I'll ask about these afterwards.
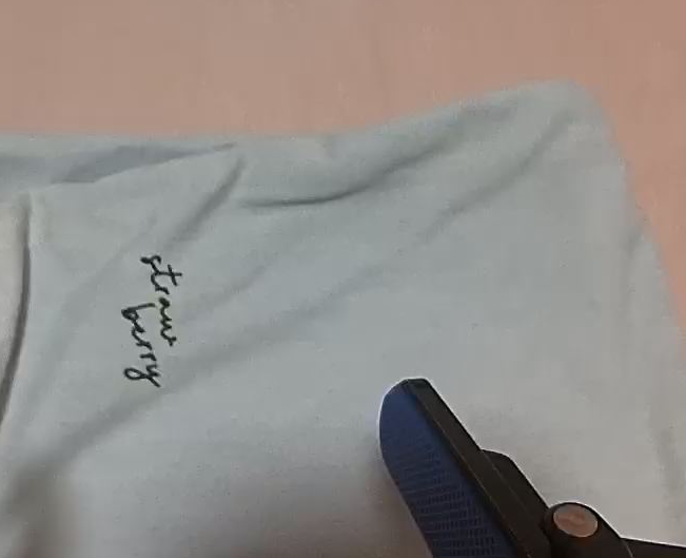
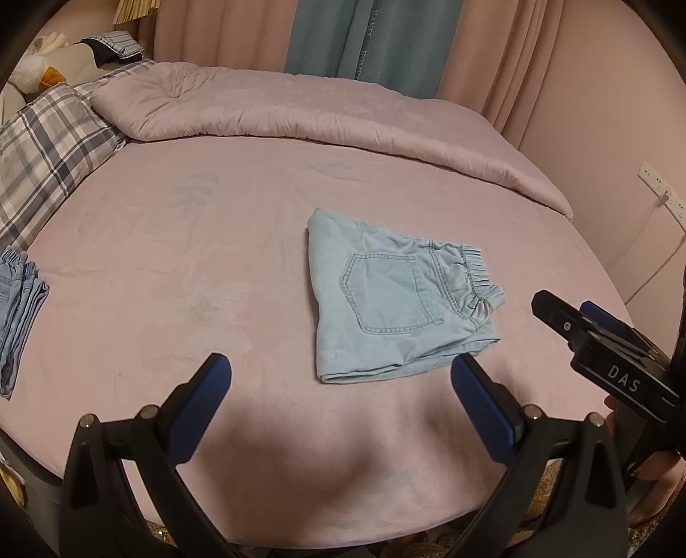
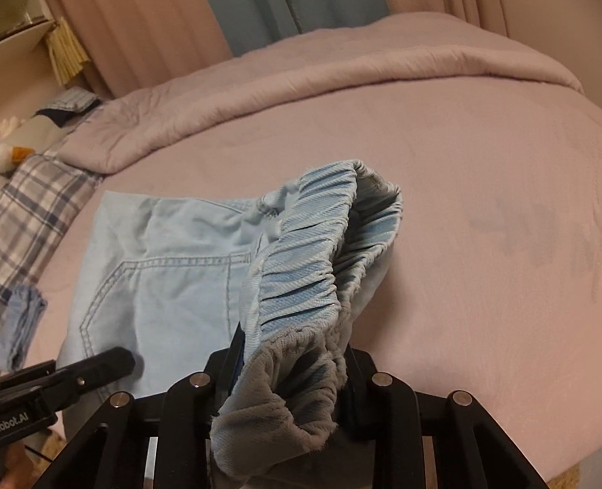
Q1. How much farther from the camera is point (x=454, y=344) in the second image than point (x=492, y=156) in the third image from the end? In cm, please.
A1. 6.6

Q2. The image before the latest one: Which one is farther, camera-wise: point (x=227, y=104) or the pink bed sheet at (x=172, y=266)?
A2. point (x=227, y=104)

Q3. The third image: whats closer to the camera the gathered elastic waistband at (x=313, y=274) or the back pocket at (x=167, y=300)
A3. gathered elastic waistband

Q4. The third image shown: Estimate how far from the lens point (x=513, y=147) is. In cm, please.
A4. 27.7

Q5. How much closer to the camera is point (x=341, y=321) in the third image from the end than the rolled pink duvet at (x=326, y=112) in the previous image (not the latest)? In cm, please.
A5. 39.3

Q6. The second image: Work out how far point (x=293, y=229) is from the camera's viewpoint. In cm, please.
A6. 36.6

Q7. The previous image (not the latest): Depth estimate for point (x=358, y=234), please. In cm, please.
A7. 31.5

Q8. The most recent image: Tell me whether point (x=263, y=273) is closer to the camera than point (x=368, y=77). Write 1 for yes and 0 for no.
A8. 1

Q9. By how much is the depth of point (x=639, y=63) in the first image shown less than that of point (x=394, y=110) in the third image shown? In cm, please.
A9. 18.7

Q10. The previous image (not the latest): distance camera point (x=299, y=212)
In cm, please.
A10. 39.3

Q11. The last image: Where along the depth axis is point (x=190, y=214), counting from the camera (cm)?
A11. 18.6

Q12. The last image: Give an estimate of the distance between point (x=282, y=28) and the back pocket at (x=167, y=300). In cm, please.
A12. 133.9

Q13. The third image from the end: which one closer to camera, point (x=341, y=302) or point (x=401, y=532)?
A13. point (x=401, y=532)

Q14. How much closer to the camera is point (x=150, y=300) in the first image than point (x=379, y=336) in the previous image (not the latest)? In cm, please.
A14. 7.8

